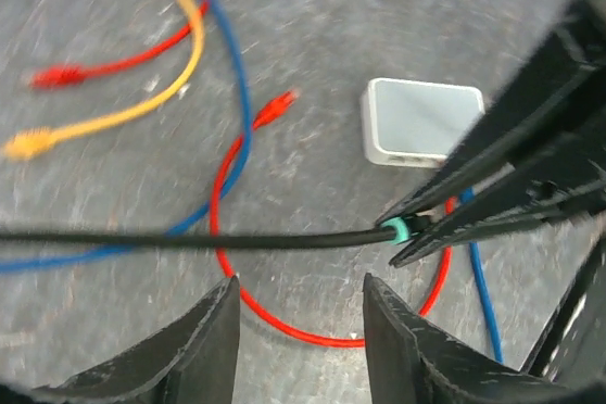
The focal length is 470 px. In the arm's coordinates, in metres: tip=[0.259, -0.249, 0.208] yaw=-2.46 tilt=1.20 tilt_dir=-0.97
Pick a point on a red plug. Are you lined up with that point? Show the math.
Red plug: at (65, 74)
Where the gripper would land if lowered straight down: (251, 337)
Error right in the picture ≈ -0.145 m
Error up in the picture ≈ 0.187 m
Picture right, in the arm's axes = (cos(yaw), sin(yaw)) = (cos(-2.46), sin(-2.46)) = (-0.777, -0.630)
Picture up, in the arm's axes = (-sin(yaw), cos(yaw)) = (0.630, -0.777)
Move = error right × picture right + error up × picture up = -0.145 × (-0.777, -0.630) + 0.187 × (0.630, -0.777) = (0.230, -0.054) m
New position = tip + move = (0.259, -0.249) + (0.230, -0.054) = (0.489, -0.303) m
Distance to move = √(0.230² + (-0.054)²) = 0.236 m
Lined up (within 0.02 m)? 0.236 ≥ 0.02, so no
